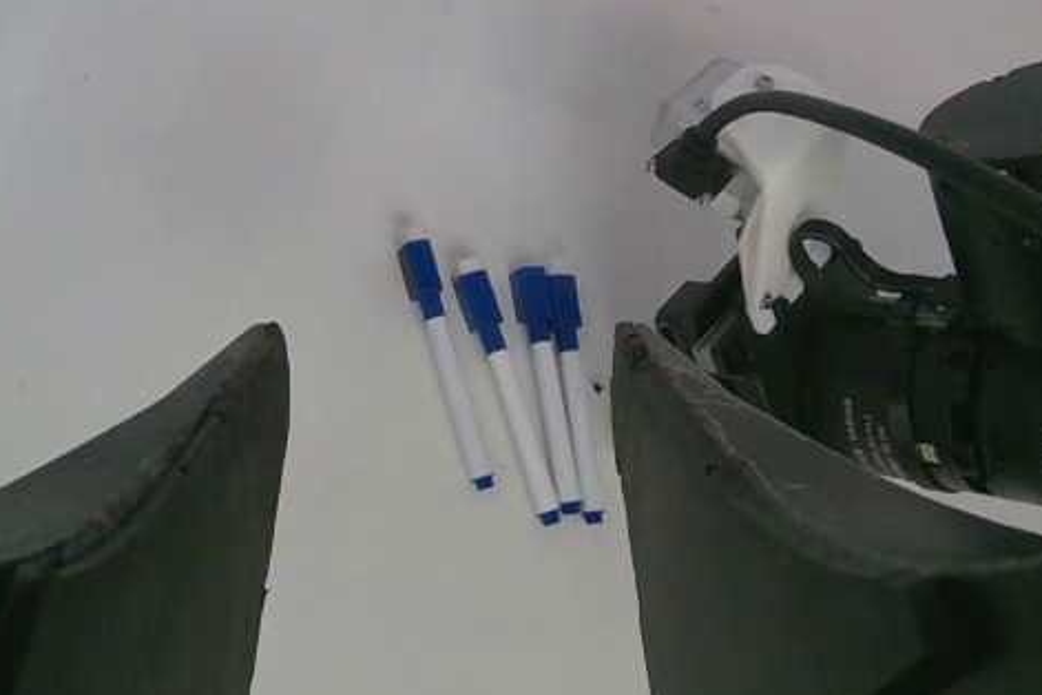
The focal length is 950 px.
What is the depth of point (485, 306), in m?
0.398
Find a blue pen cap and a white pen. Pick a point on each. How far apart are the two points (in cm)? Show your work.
Blue pen cap: at (529, 277), depth ≈ 41.0 cm
White pen: at (472, 277), depth ≈ 40.1 cm
Offset across the image ≈ 2.5 cm
Depth offset = 41.0 - 40.1 = 0.9 cm
Straight-line distance = sqrt(offset across the image^2 + depth offset^2) = sqrt(2.5^2 + 0.9^2) = 2.7 cm
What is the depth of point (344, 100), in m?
0.423
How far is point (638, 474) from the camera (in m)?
0.123
